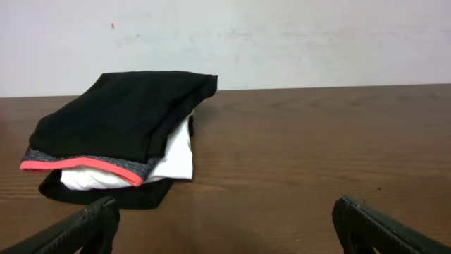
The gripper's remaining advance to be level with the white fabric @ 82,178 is 6.2 inches.
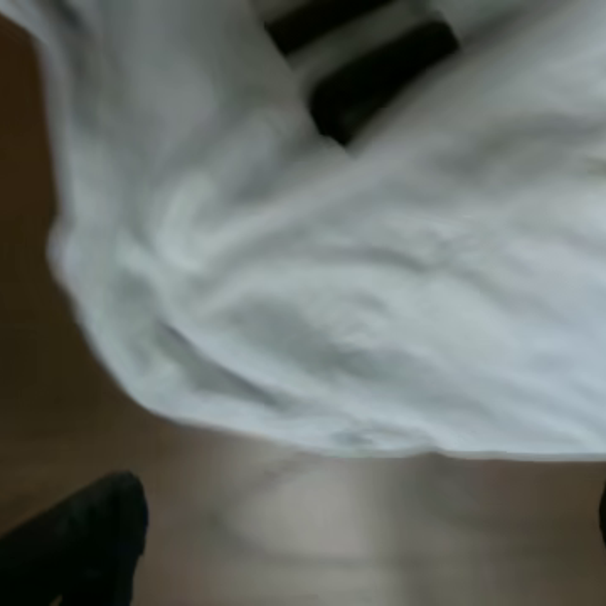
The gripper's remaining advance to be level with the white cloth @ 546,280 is 5.6 inches.
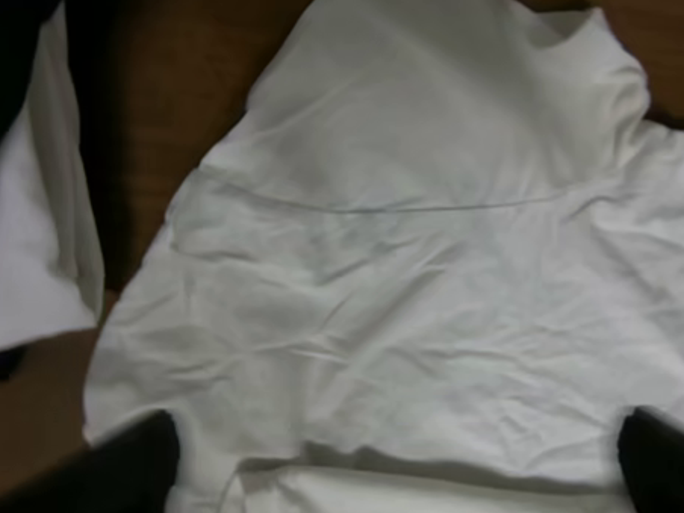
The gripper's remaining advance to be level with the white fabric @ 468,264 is 6.1 inches.
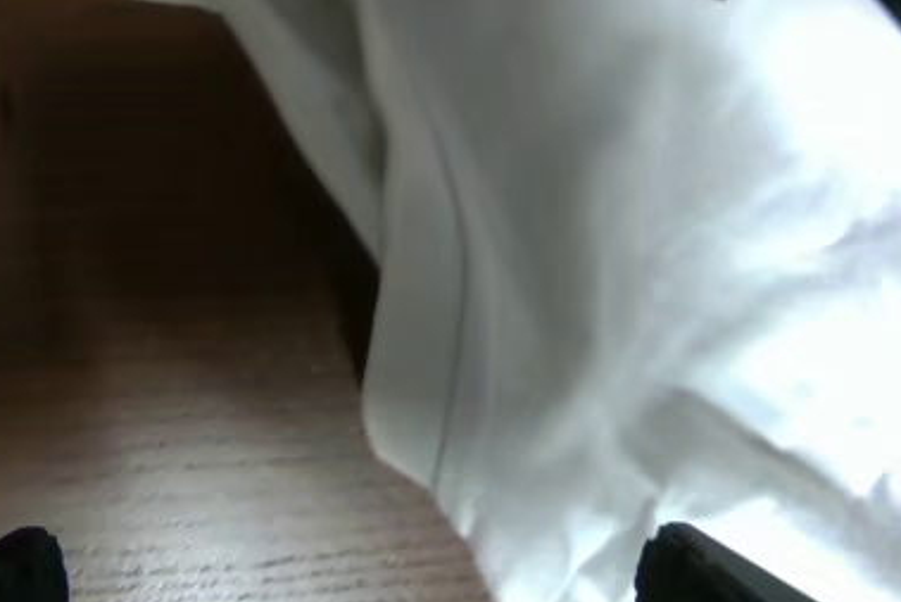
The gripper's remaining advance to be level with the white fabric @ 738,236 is 1.9 inches.
